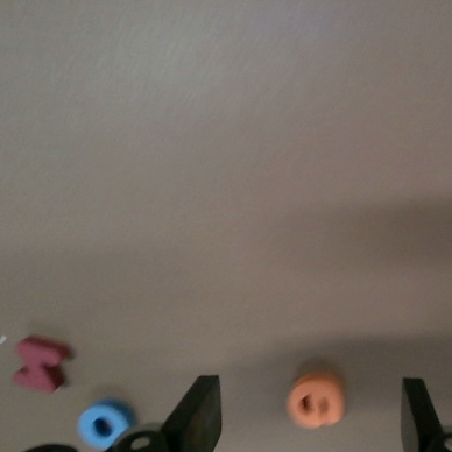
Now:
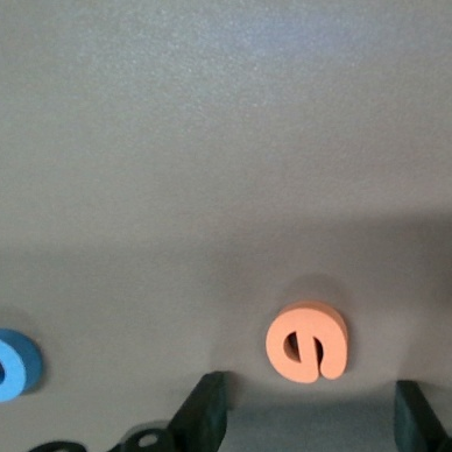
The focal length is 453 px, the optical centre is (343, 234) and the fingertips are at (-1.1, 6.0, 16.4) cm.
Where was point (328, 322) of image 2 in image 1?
[330, 386]
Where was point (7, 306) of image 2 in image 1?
[110, 383]
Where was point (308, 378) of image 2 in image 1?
[317, 425]
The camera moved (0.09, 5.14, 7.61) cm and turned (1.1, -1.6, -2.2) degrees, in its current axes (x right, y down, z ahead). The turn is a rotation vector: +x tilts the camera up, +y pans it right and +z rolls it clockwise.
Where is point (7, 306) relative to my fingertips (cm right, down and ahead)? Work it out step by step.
Same point in image 1: (110, 383)
Lens distortion: small
Corrected for the turn = (110, 383) rotated by (-1.1, 1.6, 2.2) degrees = (119, 382)
Parallax in x = 119 − 7 = 112 px
Pixels from centre = 119 − 343 = -224 px
Depth = (focal length × move right − pixels from centre × move ahead) ÷ parallax = (453 × 0.09 − (-224) × 7.61) ÷ 112 = (40.77 − (-1704.64)) ÷ 112 = 1745.41 ÷ 112 = 15.6 cm
Right of the camera ≈ -11.8 cm
Down from the camera ≈ 2.5 cm
Offset = (right, down, depth) − fingertips = (-11.8, 2.5, 15.6) − (-1.1, 6.0, 16.4) = (-10.7, -3.5, -0.8) cm
If I closed now, would that point be between the fingertips? no
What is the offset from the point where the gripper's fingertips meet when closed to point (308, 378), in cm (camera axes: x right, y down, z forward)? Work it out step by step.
Same point in image 1: (317, 425)
Lens distortion: small
Corrected for the turn = (317, 425) rotated by (-1.1, 1.6, 2.2) degrees = (322, 434)
Parallax in y = 434 − 378 = 56 px
Pixels from centre = 434 − 234 = 200 px
Depth = (focal length × move down − pixels from centre × move ahead) ÷ parallax = (453 × 5.14 − 200 × 7.61) ÷ 56 = (2328.42 − 1522) ÷ 56 = 806.42 ÷ 56 = 14.4 cm
Right of the camera = (x − centre x) × depth ÷ focal length = (308 − 343) × 14.4 ÷ 453 = -1.1 cm
Down from the camera = (y − centre y) × depth ÷ focal length = (378 − 234) × 14.4 ÷ 453 = 4.6 cm
Offset = (right, down, depth) − fingertips = (-1.1, 4.6, 14.4) − (-1.1, 6.0, 16.4) = (0.0, -1.4, -2.0) cm
If I closed now, would that point be between the fingertips? maybe
